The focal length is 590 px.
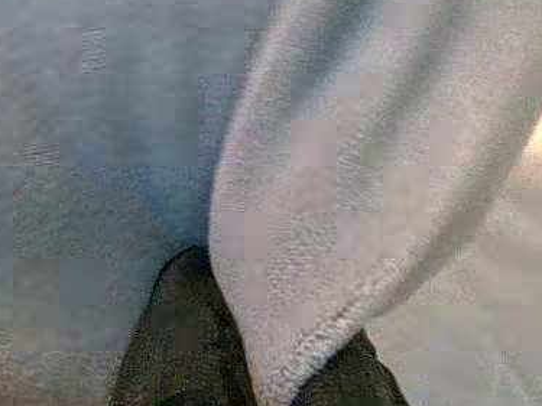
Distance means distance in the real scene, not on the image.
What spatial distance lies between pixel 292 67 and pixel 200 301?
32 mm

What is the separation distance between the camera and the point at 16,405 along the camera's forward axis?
0.228 feet

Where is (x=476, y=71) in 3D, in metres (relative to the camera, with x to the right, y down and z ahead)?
(0.026, -0.017, 0.080)

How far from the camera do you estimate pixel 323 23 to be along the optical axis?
0.077 m

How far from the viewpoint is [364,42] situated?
77 millimetres

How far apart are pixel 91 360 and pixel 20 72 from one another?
0.127ft

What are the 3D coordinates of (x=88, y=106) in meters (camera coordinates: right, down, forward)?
(-0.024, -0.013, 0.075)

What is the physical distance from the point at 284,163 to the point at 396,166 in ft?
0.044

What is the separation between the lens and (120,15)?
0.243 ft

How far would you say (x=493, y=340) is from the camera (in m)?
0.275

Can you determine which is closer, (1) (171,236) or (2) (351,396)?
(2) (351,396)

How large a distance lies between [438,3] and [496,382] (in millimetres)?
219

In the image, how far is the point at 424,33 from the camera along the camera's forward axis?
0.078 meters

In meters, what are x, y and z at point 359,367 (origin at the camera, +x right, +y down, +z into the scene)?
(0.010, 0.018, 0.066)

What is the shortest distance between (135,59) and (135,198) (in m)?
0.019

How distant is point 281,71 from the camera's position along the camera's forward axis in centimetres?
7.7

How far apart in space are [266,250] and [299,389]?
0.057ft

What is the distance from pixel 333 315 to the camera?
67 mm

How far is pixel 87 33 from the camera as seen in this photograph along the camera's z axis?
73 mm
